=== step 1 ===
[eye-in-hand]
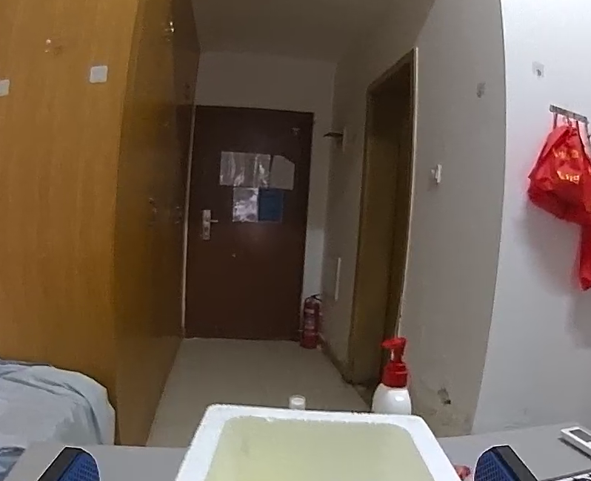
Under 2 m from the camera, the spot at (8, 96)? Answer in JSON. {"answer": true}
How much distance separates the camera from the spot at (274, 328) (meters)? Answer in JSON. {"answer_m": 4.04}
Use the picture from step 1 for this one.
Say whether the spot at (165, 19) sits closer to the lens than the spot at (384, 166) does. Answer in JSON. {"answer": true}
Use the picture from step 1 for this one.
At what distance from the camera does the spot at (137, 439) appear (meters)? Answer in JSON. {"answer_m": 1.71}
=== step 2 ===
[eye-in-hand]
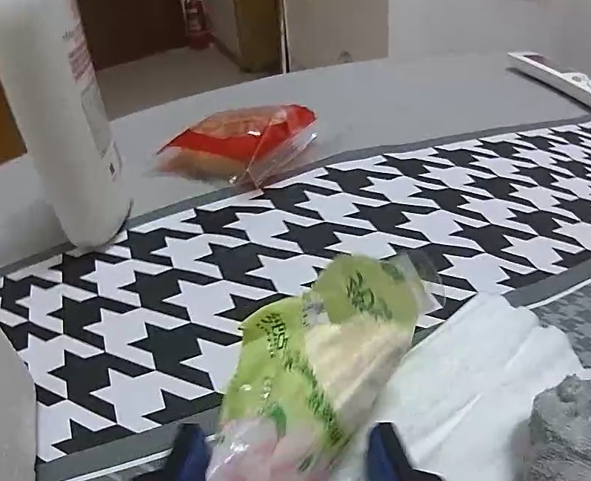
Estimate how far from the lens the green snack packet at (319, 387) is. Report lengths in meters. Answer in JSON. {"answer_m": 0.10}
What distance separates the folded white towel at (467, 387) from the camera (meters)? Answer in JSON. {"answer_m": 0.13}
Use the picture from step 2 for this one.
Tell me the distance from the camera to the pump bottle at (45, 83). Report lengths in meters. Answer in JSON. {"answer_m": 0.16}
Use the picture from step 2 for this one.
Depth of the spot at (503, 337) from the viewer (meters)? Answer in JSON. {"answer_m": 0.14}
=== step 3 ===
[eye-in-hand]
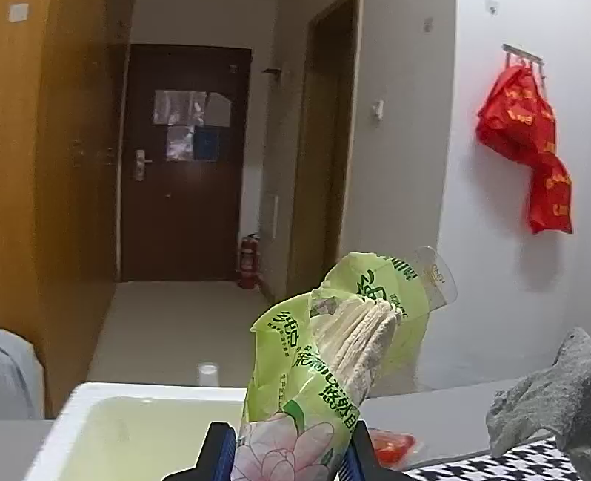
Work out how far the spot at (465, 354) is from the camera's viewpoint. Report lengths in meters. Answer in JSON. {"answer_m": 1.58}
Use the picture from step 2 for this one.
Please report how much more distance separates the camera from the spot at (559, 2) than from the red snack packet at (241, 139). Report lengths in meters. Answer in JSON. {"answer_m": 1.01}
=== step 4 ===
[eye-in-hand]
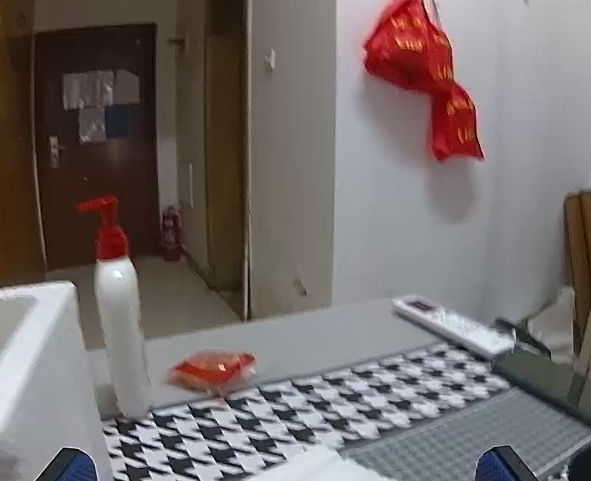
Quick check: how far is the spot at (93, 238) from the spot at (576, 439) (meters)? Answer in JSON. {"answer_m": 3.85}
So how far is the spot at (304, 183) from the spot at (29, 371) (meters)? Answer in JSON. {"answer_m": 1.55}
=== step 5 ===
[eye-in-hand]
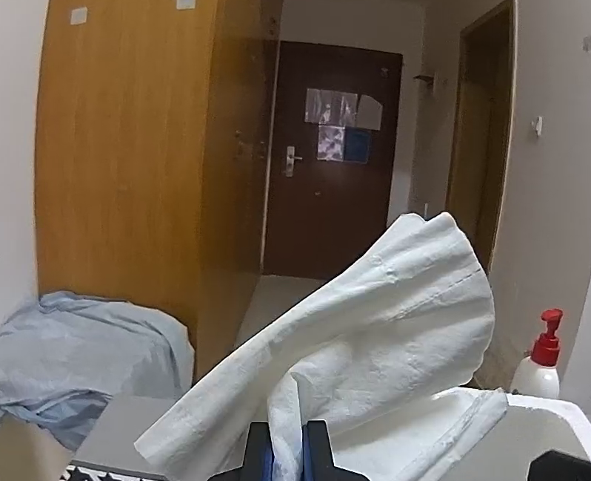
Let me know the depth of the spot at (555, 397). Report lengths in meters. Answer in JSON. {"answer_m": 0.36}
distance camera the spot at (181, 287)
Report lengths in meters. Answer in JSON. {"answer_m": 1.41}
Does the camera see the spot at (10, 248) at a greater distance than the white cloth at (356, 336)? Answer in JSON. {"answer": true}
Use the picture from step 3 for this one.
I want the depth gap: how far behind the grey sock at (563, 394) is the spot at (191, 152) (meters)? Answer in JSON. {"answer_m": 3.60}
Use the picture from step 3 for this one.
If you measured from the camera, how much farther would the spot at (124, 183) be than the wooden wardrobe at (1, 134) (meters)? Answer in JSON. {"answer_m": 2.51}
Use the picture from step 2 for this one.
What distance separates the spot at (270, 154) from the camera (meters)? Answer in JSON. {"answer_m": 0.23}
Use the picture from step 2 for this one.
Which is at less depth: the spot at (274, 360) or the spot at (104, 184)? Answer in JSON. {"answer": "spot at (274, 360)"}
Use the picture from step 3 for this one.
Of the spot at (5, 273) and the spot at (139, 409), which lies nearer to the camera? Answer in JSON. {"answer": "spot at (139, 409)"}
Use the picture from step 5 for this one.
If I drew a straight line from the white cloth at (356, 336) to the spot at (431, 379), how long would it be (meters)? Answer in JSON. {"answer_m": 0.03}
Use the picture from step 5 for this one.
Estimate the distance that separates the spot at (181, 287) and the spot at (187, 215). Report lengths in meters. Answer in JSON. {"answer_m": 0.23}
